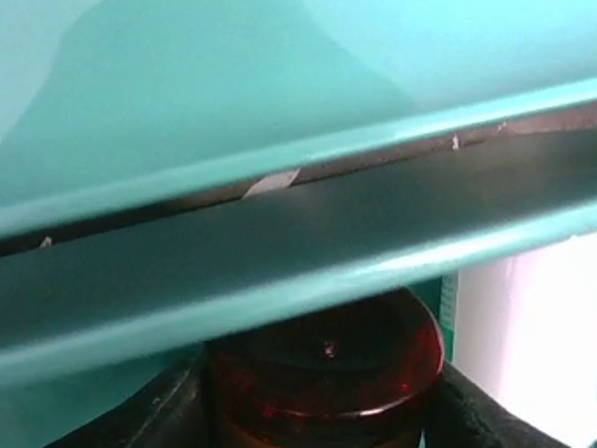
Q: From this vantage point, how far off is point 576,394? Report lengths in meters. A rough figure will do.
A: 0.15m
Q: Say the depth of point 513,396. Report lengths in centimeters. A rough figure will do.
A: 15cm
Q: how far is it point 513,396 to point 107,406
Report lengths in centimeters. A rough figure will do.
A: 10cm
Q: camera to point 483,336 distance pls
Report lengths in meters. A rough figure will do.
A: 0.16m
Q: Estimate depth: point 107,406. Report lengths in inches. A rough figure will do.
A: 7in
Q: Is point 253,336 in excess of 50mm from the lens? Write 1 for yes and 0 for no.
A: 1
